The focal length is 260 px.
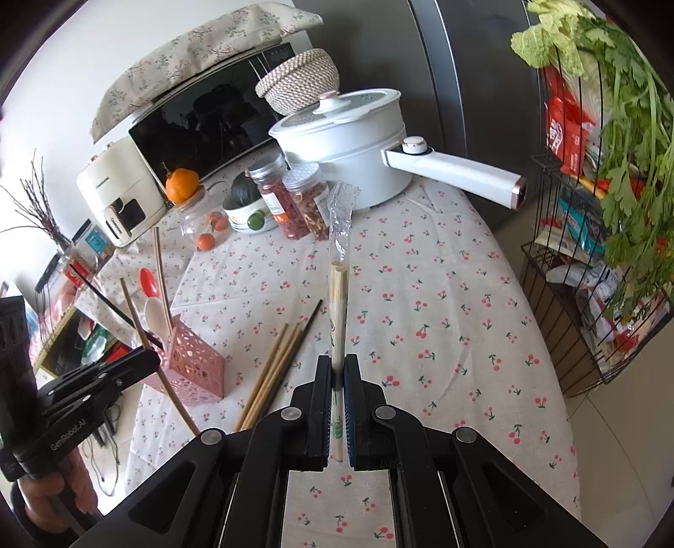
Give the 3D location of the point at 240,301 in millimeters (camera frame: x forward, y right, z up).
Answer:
(394, -157, -7)

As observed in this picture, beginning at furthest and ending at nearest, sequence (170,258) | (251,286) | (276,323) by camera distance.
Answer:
1. (170,258)
2. (251,286)
3. (276,323)

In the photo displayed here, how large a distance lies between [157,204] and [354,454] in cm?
80.1

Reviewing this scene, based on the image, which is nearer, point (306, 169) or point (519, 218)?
point (306, 169)

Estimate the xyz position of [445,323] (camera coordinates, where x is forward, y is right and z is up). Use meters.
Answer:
(0.267, 0.116, -0.030)

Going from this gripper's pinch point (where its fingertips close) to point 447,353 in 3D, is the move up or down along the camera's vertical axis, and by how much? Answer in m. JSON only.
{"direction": "down", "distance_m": 0.022}

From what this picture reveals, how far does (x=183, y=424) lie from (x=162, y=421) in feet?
0.17

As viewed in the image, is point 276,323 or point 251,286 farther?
point 251,286

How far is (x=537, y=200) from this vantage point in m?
0.70

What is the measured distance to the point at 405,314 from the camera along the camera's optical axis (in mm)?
292

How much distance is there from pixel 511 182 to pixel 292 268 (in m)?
0.33

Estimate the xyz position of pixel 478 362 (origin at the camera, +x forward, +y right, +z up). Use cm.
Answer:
(22.7, 13.9, -6.5)

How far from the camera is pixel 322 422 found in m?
0.07

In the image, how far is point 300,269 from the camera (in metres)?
0.39

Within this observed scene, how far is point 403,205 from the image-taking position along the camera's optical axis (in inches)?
16.21

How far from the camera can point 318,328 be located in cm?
31.9

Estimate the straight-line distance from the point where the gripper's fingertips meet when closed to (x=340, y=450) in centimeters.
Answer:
13.0

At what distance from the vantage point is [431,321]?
0.27 meters

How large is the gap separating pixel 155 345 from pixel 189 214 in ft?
1.04

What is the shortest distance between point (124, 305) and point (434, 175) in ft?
2.98

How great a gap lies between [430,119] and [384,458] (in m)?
0.64

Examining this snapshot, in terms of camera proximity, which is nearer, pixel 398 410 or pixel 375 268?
pixel 398 410

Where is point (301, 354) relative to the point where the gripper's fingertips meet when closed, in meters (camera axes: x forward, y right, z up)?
(0.173, -0.046, -0.032)

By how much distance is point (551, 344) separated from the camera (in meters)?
0.38

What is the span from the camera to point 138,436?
28.4 cm

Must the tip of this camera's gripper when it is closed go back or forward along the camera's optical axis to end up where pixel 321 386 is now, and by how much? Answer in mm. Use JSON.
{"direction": "back", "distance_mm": 37}

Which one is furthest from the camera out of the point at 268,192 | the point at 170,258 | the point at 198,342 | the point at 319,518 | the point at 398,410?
the point at 170,258
